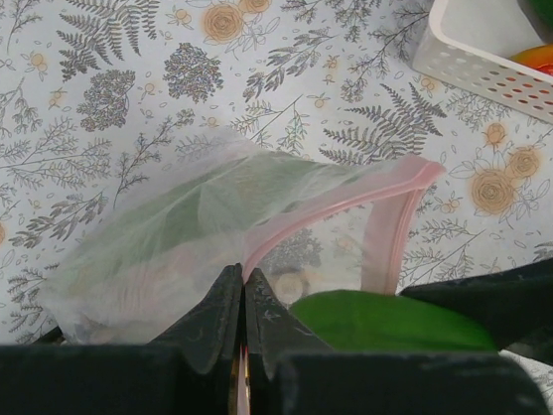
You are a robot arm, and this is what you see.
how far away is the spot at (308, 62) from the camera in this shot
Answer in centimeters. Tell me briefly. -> Looks like 43 centimetres.
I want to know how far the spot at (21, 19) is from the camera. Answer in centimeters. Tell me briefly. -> 43 centimetres.
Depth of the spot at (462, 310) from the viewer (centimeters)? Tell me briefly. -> Around 18 centimetres.
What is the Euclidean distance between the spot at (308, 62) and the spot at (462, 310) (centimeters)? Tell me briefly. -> I'd say 32 centimetres.
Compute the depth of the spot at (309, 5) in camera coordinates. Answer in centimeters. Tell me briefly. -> I'd say 43 centimetres.
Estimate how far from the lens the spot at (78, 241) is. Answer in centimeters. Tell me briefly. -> The depth is 42 centimetres.
